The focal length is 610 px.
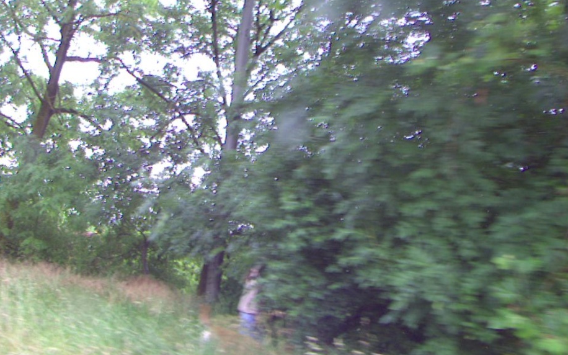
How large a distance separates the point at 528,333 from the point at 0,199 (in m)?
12.0

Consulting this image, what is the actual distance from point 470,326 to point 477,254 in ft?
1.66

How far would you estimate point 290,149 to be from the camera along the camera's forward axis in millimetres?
5416

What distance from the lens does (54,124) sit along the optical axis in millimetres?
17198

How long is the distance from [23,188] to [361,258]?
10.3 m

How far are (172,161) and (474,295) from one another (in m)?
11.1

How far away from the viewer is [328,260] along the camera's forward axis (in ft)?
18.1

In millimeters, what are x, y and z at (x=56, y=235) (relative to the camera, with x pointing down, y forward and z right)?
(1463, 15675, -6052)

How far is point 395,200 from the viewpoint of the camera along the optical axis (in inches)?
175

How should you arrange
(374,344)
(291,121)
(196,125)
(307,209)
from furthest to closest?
(196,125), (374,344), (307,209), (291,121)

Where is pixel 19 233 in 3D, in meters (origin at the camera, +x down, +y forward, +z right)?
(1.42, 15.80, -7.12)

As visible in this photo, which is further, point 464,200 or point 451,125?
point 464,200

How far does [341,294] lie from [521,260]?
1913 mm

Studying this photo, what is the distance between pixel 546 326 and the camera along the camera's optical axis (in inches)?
150

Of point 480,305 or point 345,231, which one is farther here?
point 345,231

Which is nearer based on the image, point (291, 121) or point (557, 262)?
point (557, 262)

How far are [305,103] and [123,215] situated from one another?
9435 mm

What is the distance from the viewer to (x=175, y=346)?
6439 millimetres

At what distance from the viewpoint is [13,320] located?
5821 millimetres

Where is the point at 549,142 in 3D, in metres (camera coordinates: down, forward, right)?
(-0.27, 5.66, 2.28)

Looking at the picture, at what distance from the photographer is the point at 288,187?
17.0ft

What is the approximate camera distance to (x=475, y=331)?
4.10m

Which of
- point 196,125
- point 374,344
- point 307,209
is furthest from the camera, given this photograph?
point 196,125
